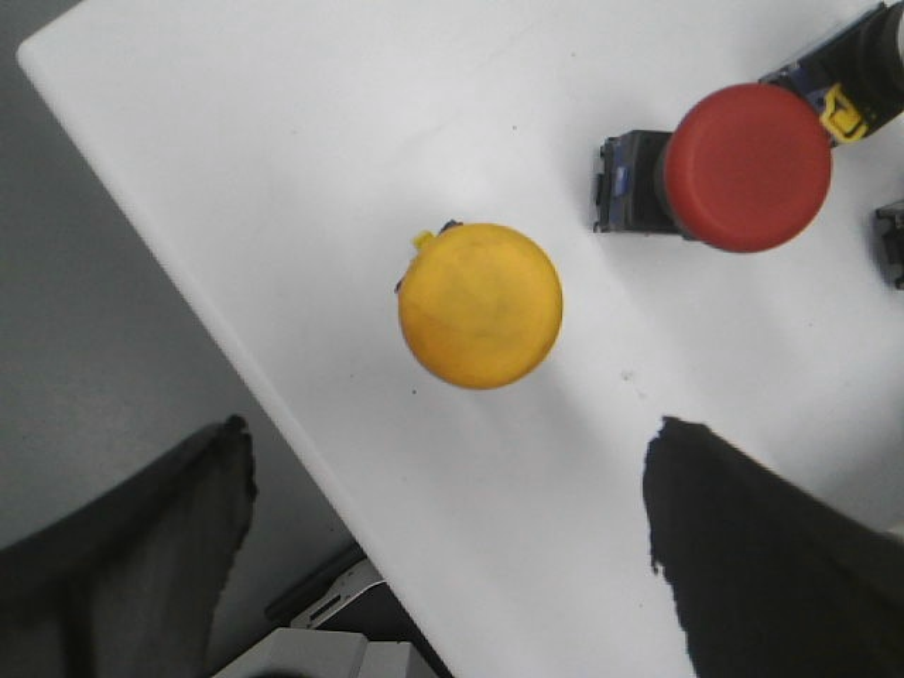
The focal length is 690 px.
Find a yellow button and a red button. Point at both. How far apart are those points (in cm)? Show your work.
Yellow button: at (482, 290), depth ~ 15.8 cm
Red button: at (749, 156), depth ~ 15.8 cm
Offset in the image plane ~ 6.7 cm
Depth offset = 15.8 - 15.8 = 0.0 cm
Distance = sqrt(offset in the image plane**2 + depth offset**2) = sqrt(6.7**2 + 0.0**2) = 6.7 cm
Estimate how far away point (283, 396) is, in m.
0.232
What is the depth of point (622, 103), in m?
0.231
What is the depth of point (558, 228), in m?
0.232
